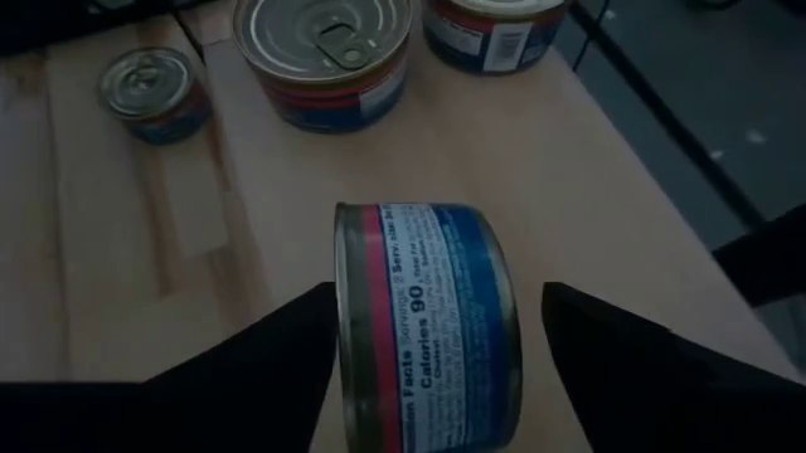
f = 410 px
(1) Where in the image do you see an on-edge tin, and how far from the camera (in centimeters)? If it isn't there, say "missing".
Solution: (426, 320), 9.7 cm
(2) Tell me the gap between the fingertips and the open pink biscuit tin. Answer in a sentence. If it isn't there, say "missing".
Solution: missing
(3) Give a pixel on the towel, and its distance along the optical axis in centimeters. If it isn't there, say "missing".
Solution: missing
